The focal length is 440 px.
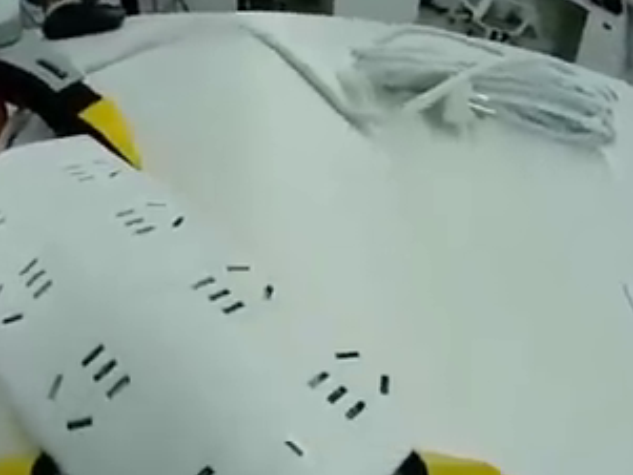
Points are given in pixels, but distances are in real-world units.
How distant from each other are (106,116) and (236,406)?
17.5cm

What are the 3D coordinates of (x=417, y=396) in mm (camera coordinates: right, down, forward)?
(37, 54, 145)

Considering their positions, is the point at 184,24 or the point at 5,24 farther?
the point at 184,24

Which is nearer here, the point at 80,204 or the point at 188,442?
the point at 188,442

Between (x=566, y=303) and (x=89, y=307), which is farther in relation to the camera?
(x=566, y=303)

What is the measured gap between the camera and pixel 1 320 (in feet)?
0.37

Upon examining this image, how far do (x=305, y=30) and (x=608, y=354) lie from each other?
421 mm

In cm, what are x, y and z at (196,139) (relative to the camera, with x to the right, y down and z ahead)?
(-6.9, -5.9, 25.2)

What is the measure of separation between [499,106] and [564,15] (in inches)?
132.50

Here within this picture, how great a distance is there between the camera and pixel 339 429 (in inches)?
3.95

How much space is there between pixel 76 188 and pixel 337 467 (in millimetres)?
139

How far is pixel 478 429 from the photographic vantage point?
13.7 centimetres

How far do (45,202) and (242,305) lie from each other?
0.299 feet

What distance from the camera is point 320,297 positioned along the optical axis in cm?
17.3

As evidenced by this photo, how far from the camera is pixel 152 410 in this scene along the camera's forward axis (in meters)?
0.10

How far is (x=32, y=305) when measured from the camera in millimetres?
115

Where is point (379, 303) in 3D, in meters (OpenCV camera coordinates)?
(0.025, 0.026, 0.175)

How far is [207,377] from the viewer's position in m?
0.10

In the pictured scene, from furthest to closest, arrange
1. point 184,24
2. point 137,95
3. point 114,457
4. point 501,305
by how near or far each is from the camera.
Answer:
point 184,24
point 137,95
point 501,305
point 114,457

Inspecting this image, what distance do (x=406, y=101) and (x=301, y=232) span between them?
0.18 metres

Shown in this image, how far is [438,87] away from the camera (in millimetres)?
276

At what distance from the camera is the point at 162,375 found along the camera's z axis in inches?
4.06

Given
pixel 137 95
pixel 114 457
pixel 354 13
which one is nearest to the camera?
pixel 114 457
